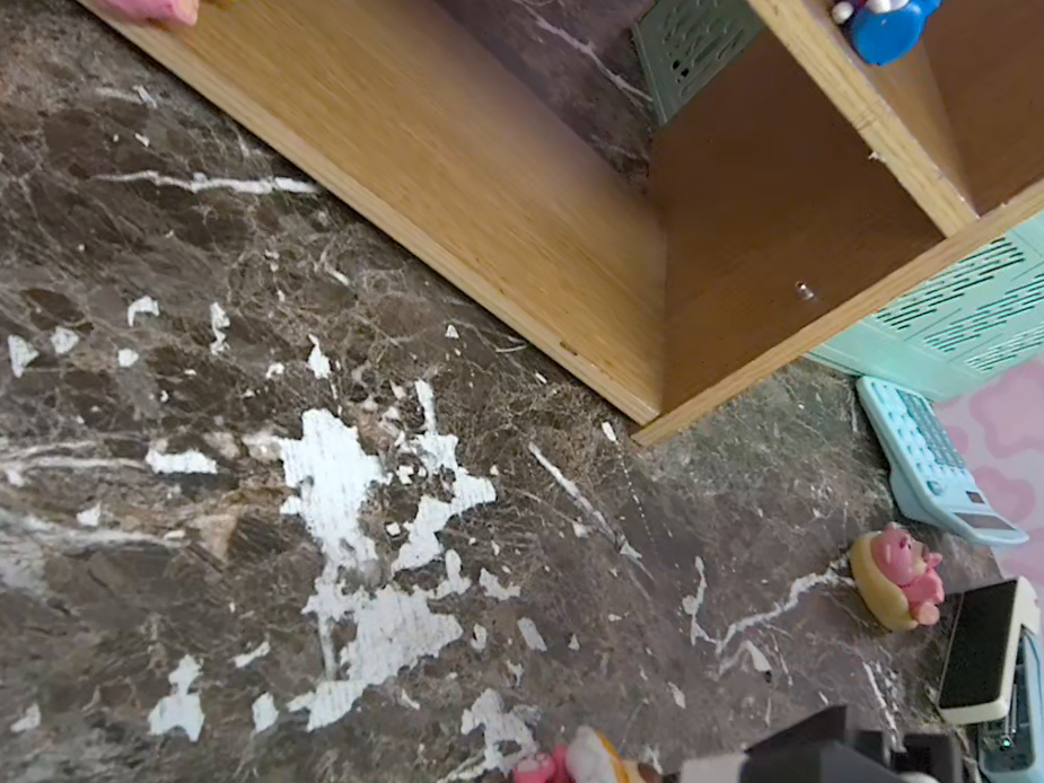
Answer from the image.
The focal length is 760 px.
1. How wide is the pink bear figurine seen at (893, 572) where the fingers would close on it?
4.9 centimetres
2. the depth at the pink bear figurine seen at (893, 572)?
47.0 centimetres
